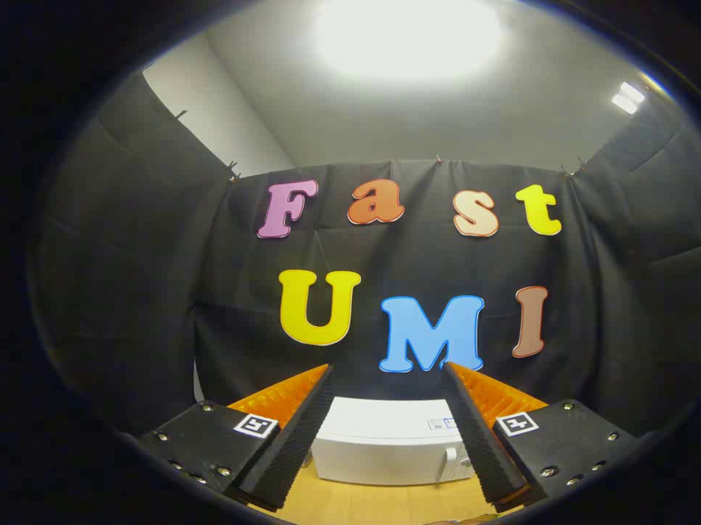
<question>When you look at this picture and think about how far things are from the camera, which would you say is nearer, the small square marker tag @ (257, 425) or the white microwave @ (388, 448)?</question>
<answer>small square marker tag</answer>
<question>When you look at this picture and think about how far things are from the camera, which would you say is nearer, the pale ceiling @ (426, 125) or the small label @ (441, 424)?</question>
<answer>small label</answer>
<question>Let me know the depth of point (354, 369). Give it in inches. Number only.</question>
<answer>28.5</answer>
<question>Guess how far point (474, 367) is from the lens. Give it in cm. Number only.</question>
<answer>62.8</answer>
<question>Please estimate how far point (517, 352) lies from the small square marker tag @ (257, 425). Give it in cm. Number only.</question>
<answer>84.8</answer>
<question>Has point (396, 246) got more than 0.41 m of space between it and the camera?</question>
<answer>yes</answer>
